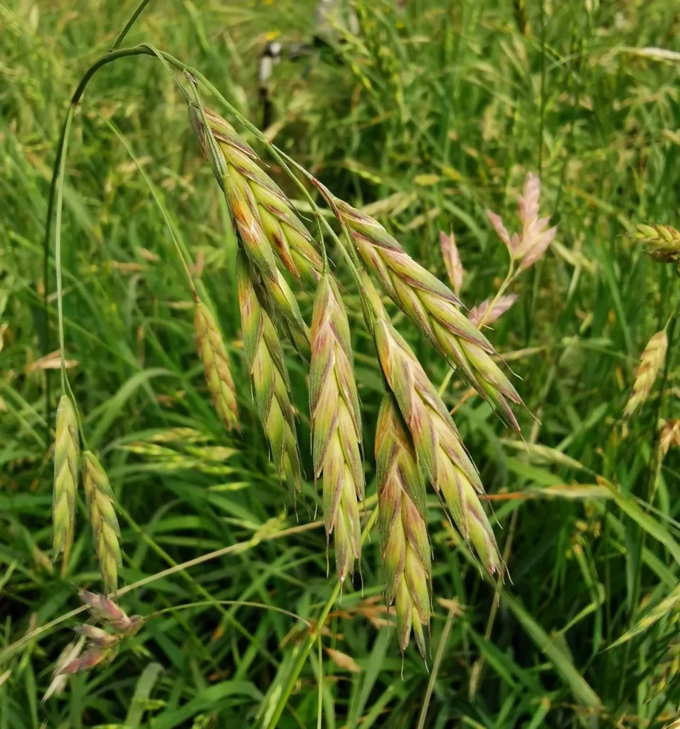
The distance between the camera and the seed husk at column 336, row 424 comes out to 11 centimetres.
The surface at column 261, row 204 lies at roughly 12 centimetres from the camera.
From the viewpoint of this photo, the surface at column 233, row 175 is 12 centimetres away.
